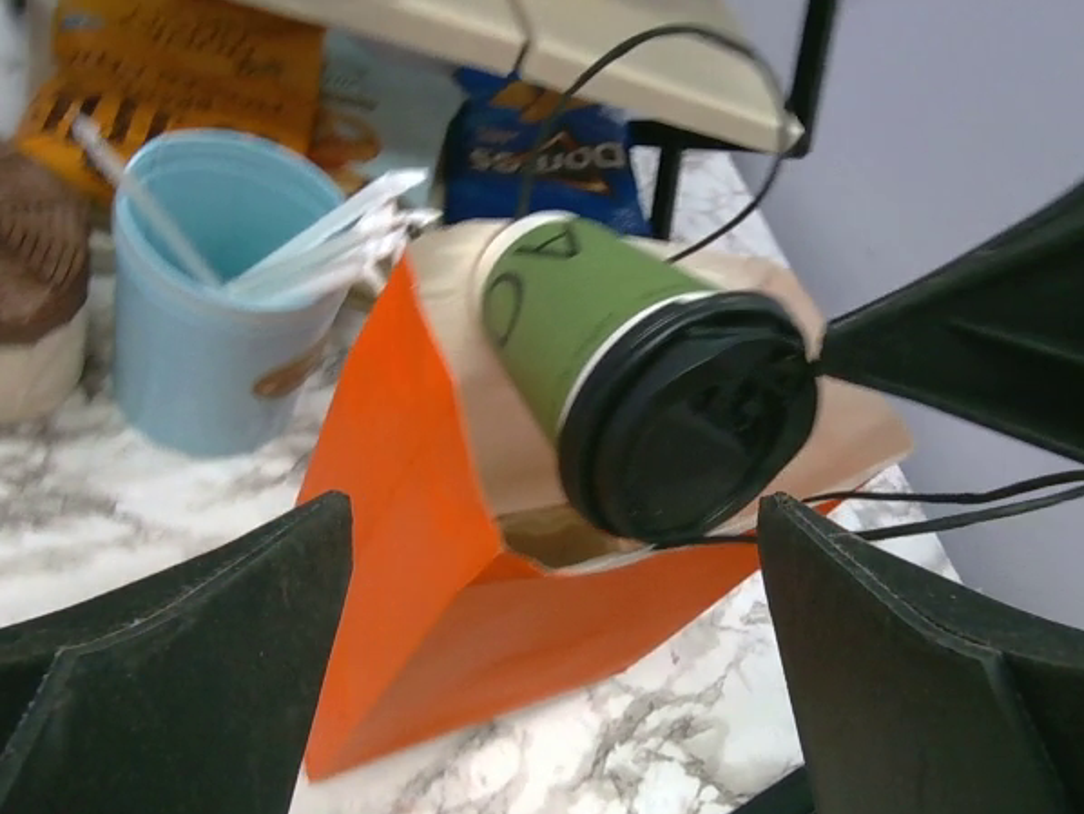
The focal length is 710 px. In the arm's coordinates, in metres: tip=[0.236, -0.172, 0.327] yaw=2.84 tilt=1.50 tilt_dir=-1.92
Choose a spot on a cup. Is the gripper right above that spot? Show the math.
Cup: pixel (666, 385)
Where the gripper would land: (282, 754)
Error right in the image ≈ 0.033 m
Error up in the image ≈ 0.046 m
Image right, in the arm's axes = (cos(yaw), sin(yaw)) = (cos(2.84), sin(2.84)) = (-0.955, 0.297)
Image up, in the arm's axes = (-sin(yaw), cos(yaw)) = (-0.297, -0.955)
Move = error right · image right + error up · image up = 0.033 · (-0.955, 0.297) + 0.046 · (-0.297, -0.955) = (-0.045, -0.034) m
Goal = tip + move = (0.236, -0.172) + (-0.045, -0.034) = (0.191, -0.206) m
Length of the move = √((-0.045)² + (-0.034)²) = 0.056 m
Lined up (within 0.02 m)? 0.056 ≥ 0.02, so no
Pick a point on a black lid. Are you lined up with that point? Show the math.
Black lid: pixel (698, 405)
Where the gripper would land: (282, 754)
Error right in the image ≈ 0.047 m
Error up in the image ≈ 0.047 m
Image right, in the arm's axes = (cos(yaw), sin(yaw)) = (cos(2.84), sin(2.84)) = (-0.955, 0.297)
Image up, in the arm's axes = (-sin(yaw), cos(yaw)) = (-0.297, -0.955)
Move = error right · image right + error up · image up = 0.047 · (-0.955, 0.297) + 0.047 · (-0.297, -0.955) = (-0.059, -0.031) m
Goal = tip + move = (0.236, -0.172) + (-0.059, -0.031) = (0.177, -0.203) m
Length of the move = √((-0.059)² + (-0.031)²) = 0.067 m
Lined up (within 0.02 m)? 0.067 ≥ 0.02, so no
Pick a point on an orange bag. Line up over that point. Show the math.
Orange bag: pixel (461, 631)
Where the gripper would land: (282, 754)
Error right in the image ≈ 0.021 m
Error up in the image ≈ 0.010 m
Image right, in the arm's axes = (cos(yaw), sin(yaw)) = (cos(2.84), sin(2.84)) = (-0.955, 0.297)
Image up, in the arm's axes = (-sin(yaw), cos(yaw)) = (-0.297, -0.955)
Move = error right · image right + error up · image up = 0.021 · (-0.955, 0.297) + 0.010 · (-0.297, -0.955) = (-0.023, -0.003) m
Goal = tip + move = (0.236, -0.172) + (-0.023, -0.003) = (0.213, -0.175) m
Length of the move = √((-0.023)² + (-0.003)²) = 0.023 m
Lined up already (within 0.02 m)? 0.023 ≥ 0.02, so no
